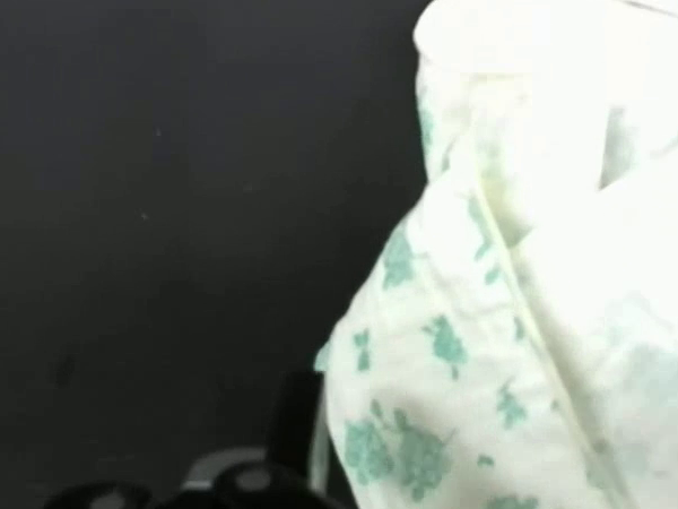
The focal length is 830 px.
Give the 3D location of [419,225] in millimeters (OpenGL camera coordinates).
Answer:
(18, 6, -182)

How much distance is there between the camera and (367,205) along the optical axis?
21.2cm

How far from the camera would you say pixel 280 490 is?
112mm

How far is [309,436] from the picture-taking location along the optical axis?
0.129m

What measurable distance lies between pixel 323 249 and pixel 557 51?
2.96 inches

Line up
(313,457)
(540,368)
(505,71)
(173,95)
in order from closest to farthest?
1. (313,457)
2. (540,368)
3. (505,71)
4. (173,95)

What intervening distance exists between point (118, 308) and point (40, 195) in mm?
35

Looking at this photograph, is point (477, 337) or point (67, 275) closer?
point (477, 337)

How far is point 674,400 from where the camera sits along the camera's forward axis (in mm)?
163

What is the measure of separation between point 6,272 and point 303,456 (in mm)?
139

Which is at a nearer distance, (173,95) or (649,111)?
(649,111)

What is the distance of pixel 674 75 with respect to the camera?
0.603 ft

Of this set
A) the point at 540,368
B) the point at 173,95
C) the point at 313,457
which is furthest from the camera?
the point at 173,95

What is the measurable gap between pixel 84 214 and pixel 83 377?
4.7 cm

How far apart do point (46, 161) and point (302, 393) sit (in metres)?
0.115

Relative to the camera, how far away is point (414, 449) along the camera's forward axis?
178 millimetres

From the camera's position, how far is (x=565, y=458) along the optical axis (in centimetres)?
16.3

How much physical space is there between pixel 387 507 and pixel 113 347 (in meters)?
0.094

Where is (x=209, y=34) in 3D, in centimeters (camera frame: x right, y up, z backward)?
(-3.1, 5.3, -20.7)

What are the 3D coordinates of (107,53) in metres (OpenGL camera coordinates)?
(-0.056, 0.049, -0.212)

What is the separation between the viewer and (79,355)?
0.235m

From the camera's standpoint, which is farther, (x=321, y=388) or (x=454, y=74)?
(x=454, y=74)

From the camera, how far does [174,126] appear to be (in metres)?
0.214
